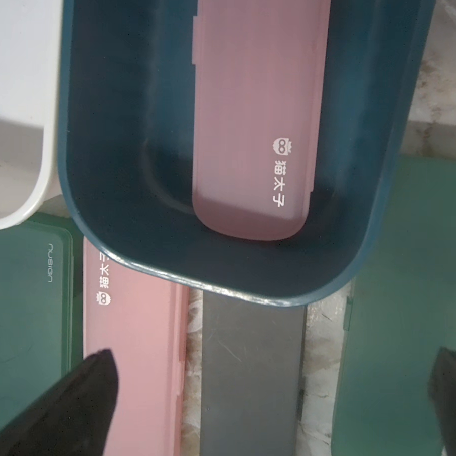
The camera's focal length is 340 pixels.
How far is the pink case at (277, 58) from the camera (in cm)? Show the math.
Actual size ≈ 7.6 cm
Opposite edges: (192, 53), (325, 61)
Size in pixels = √((325 − 192)² + (61 − 53)²) = 133 px
Depth = focal length × actual size / size in pixels = 340 × 7.6 / 133 = 19.4 cm
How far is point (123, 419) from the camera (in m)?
0.258
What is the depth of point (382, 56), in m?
0.184
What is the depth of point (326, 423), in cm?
25.5
